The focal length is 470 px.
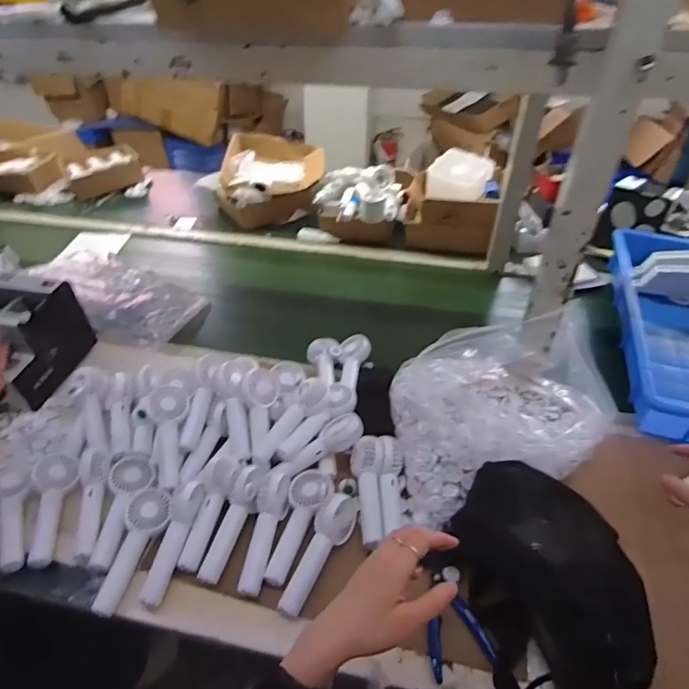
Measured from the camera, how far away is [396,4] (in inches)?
19.14

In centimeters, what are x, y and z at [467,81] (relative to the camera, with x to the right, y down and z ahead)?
(13.1, -28.0, 50.9)

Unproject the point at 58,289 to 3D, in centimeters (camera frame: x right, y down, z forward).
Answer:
(-46.6, -8.8, 75.5)

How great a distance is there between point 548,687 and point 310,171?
1.171m

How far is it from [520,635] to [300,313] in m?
0.746

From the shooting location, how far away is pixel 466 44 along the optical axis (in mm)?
489

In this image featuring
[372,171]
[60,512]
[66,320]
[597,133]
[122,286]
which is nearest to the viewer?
[597,133]

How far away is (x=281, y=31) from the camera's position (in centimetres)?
51.9

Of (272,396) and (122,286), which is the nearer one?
(272,396)

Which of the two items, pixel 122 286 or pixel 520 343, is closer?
pixel 520 343

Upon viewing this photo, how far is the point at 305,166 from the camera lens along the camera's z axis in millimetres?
1280

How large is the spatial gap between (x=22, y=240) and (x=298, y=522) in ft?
5.559

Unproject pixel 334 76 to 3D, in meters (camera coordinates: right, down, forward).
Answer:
(-0.012, -0.314, 0.558)

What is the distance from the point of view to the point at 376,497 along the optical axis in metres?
0.599

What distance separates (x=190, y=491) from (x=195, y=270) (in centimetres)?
75.6

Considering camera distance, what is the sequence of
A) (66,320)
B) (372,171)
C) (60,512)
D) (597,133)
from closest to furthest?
(597,133)
(60,512)
(66,320)
(372,171)

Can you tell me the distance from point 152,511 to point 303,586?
8.36 inches

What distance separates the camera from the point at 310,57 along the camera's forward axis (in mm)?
546

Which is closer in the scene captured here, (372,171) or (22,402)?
(22,402)

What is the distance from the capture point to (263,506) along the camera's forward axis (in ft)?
1.907

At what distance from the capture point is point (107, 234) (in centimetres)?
122.8

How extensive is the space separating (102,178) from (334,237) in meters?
0.775

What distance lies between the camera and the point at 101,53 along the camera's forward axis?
0.576m
